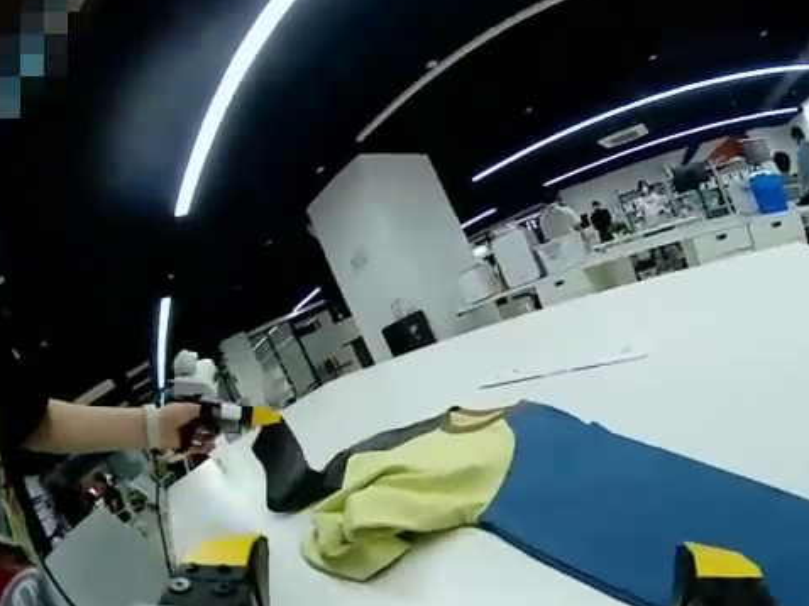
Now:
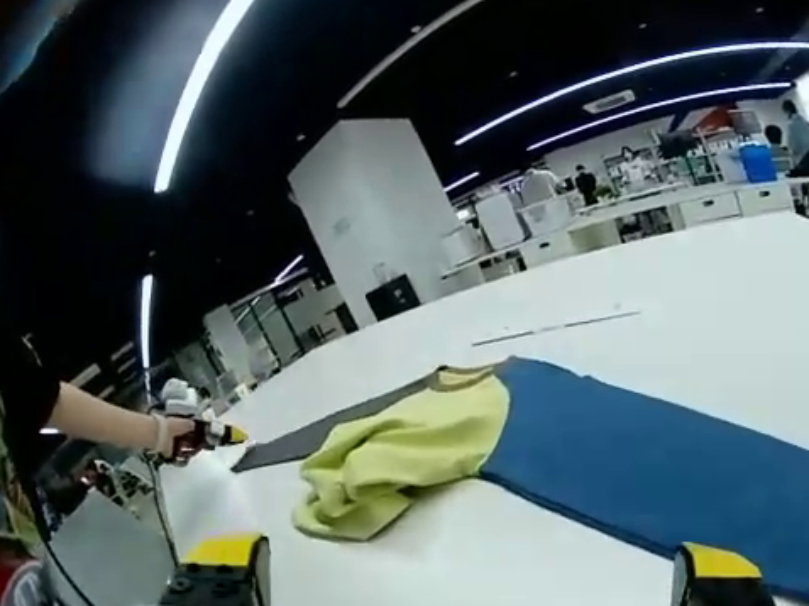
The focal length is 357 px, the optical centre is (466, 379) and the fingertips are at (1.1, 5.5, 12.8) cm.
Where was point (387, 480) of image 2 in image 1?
[385, 524]
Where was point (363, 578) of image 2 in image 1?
out of view
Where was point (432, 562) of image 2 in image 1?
out of view
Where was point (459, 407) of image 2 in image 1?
[464, 452]
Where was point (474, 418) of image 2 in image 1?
[477, 466]
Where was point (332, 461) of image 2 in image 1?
[333, 505]
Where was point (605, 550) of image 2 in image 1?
out of view
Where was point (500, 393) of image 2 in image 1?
[506, 439]
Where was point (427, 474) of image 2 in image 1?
[426, 520]
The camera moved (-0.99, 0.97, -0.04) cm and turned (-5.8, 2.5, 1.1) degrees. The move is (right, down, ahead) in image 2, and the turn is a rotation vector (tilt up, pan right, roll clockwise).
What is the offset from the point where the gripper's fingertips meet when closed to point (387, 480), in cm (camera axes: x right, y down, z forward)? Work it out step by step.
In image 1: (385, 524)
Lens distortion: too large to triangulate
Depth by eye ~ 26.2 cm
Right of the camera ~ -6.0 cm
Down from the camera ~ 7.7 cm
From the fingertips = (right, down, depth) - fingertips = (-6.0, 7.7, 26.2) - (1.1, 5.5, 12.8) = (-7.1, 2.2, 13.4) cm
Between the fingers? no
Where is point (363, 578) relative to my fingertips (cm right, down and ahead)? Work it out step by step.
In image 1: out of view, so can't triangulate
Depth by eye ~ 21.8 cm
Right of the camera ~ -7.3 cm
Down from the camera ~ 14.1 cm
From the fingertips = (right, down, depth) - fingertips = (-7.3, 14.1, 21.8) - (1.1, 5.5, 12.8) = (-8.4, 8.6, 9.0) cm
Between the fingers? no
